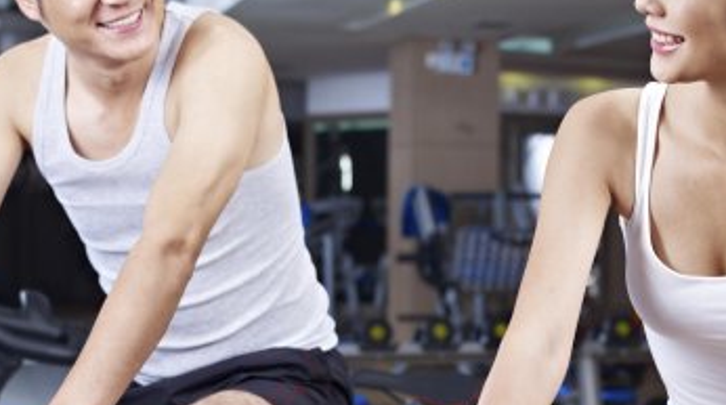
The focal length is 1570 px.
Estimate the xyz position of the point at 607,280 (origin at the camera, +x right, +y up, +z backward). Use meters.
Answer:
(2.02, -0.64, -12.93)

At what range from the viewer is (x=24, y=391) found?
95.5 inches

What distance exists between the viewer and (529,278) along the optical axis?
146 centimetres

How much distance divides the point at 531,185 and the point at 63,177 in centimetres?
1329

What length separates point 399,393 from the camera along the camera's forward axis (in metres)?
3.65

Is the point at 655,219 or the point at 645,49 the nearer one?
the point at 655,219

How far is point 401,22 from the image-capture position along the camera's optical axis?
1267 cm

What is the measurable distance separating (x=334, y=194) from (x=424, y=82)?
12.9 feet

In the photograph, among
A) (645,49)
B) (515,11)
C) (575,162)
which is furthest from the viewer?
(645,49)

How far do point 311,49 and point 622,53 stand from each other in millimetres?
2999

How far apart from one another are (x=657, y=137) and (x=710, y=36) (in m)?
0.21

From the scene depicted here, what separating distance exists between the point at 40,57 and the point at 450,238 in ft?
34.3

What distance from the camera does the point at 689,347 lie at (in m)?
1.57

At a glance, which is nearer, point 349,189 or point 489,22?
point 489,22

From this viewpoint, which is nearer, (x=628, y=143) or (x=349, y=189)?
(x=628, y=143)

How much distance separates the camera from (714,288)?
4.92 feet

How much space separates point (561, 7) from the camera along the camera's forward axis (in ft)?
37.5

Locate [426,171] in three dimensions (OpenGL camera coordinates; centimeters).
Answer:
(56, 27, -1365)

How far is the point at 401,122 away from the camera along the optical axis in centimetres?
1388

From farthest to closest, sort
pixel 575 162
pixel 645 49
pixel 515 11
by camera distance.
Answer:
pixel 645 49, pixel 515 11, pixel 575 162

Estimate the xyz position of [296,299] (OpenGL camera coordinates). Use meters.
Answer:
(-0.08, -0.12, -1.94)

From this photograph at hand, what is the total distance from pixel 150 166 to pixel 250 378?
28 cm

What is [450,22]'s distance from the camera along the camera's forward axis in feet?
41.4
